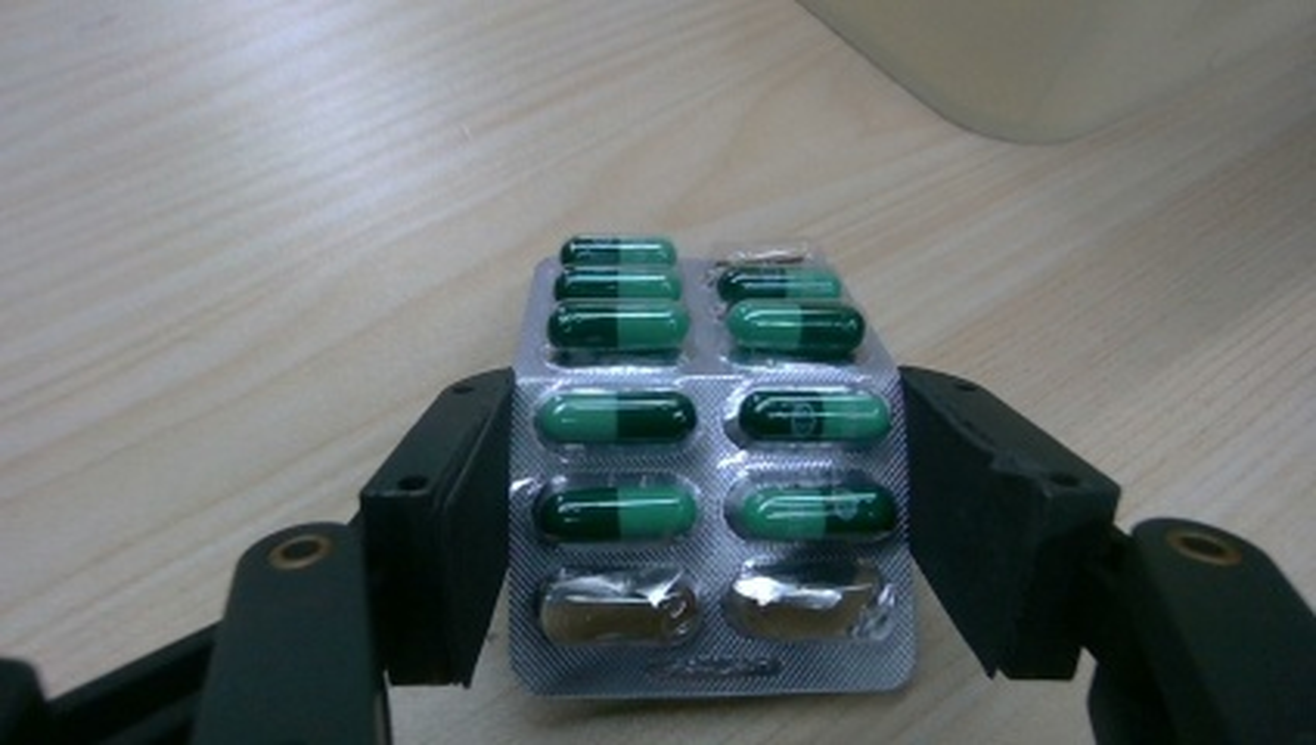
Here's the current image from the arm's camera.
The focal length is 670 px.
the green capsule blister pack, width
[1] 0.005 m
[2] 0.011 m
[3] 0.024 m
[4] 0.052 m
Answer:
[4] 0.052 m
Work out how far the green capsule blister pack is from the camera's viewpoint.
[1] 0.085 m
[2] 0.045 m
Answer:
[1] 0.085 m
